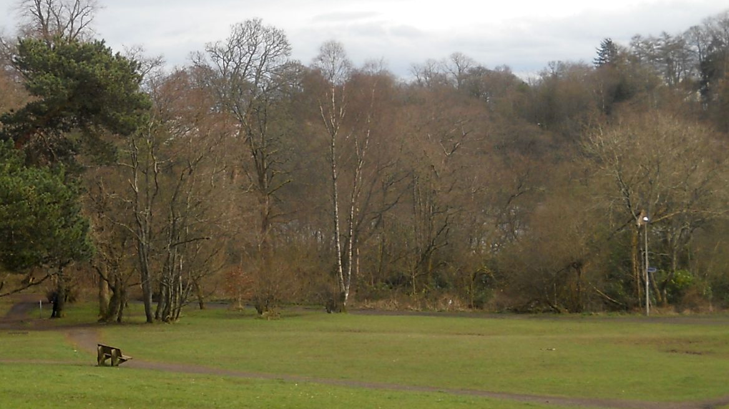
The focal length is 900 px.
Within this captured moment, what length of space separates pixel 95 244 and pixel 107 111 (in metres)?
10.3

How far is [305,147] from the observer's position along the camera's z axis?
63.2 m

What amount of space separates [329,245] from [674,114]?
2716 centimetres

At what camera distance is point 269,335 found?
3737 centimetres

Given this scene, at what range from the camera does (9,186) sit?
949 inches

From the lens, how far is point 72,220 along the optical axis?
28.5 m

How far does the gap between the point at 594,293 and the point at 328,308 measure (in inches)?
609

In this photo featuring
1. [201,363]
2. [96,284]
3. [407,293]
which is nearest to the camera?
[201,363]

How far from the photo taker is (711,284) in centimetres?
5248

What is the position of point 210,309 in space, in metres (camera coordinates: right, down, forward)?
(-9.74, 6.64, 56.35)

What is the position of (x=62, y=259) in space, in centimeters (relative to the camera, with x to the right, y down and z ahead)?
(-1082, 196, 3151)

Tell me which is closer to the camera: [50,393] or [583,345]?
[50,393]

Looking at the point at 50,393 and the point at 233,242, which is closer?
the point at 50,393

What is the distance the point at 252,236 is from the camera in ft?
168

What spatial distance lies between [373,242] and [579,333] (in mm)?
26241

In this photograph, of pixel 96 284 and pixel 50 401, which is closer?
pixel 50 401

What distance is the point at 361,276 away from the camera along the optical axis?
63.0 metres

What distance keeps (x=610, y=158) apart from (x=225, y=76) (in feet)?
84.4

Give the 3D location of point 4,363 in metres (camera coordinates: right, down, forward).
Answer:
(-10.35, 4.57, 25.29)

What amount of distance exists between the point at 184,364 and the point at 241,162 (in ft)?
96.1

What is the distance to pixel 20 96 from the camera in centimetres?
4292

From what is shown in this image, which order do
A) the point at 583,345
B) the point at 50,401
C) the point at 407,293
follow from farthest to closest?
the point at 407,293, the point at 583,345, the point at 50,401

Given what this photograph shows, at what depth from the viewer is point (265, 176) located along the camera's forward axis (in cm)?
6014
